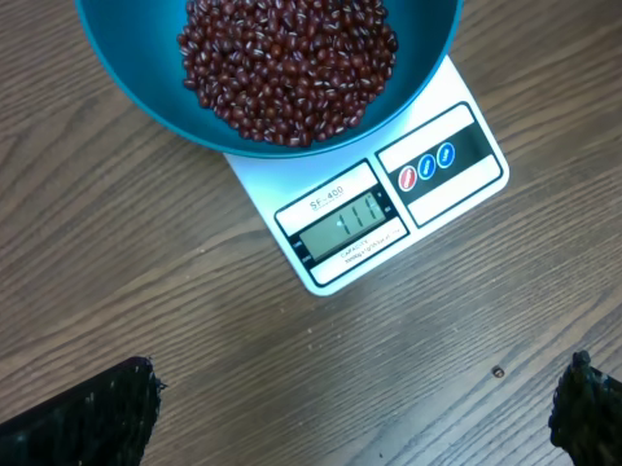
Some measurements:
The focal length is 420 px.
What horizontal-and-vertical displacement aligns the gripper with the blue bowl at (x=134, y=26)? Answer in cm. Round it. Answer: To aim the arm at the blue bowl at (x=134, y=26), jog it 11 centimeters to the left and 7 centimeters up.
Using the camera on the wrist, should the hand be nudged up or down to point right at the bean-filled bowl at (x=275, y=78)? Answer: For pointing at the bean-filled bowl at (x=275, y=78), the required shift in the wrist image is up.
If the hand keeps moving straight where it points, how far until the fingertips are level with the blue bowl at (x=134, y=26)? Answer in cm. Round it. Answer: For the fingertips to be even with the blue bowl at (x=134, y=26), the arm must advance 16 centimeters.
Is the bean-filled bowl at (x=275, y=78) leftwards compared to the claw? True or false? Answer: true
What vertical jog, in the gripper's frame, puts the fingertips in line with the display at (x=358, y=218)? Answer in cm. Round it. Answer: The up/down offset of the display at (x=358, y=218) from the tool axis, in the end effector's frame, is 4 centimeters down.
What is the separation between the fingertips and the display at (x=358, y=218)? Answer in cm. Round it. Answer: The display at (x=358, y=218) lies roughly 18 centimeters from the fingertips.
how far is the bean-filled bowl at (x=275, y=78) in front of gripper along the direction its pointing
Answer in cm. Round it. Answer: The along-axis distance from the fingertips to the bean-filled bowl at (x=275, y=78) works out to 17 centimeters.
